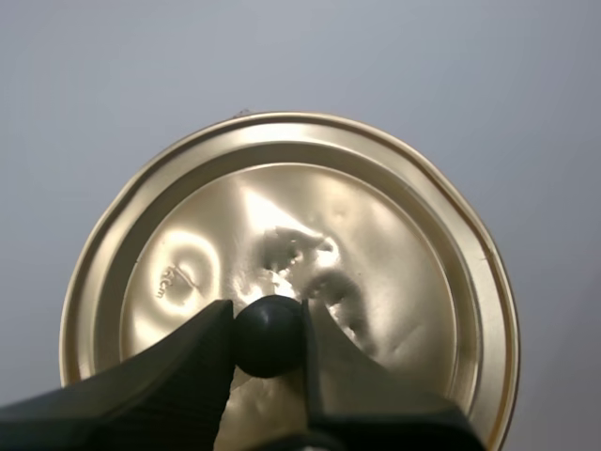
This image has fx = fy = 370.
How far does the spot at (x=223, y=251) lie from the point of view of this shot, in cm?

From where the picture was taken, the spot at (x=223, y=251) is about 14.5 cm away.

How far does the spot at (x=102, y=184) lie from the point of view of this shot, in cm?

From where the picture was taken, the spot at (x=102, y=184) is about 25.3 cm away.

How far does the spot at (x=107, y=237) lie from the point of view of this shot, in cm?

From where the picture was taken, the spot at (x=107, y=237) is about 14.6 cm away.

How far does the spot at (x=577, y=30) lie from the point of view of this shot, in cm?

From where the picture was taken, the spot at (x=577, y=30) is about 26.3 cm away.

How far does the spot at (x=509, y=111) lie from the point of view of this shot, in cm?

From where the picture was taken, the spot at (x=509, y=111) is about 26.0 cm away.

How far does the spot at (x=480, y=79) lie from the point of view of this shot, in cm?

From where the picture was taken, the spot at (x=480, y=79) is about 26.0 cm away.

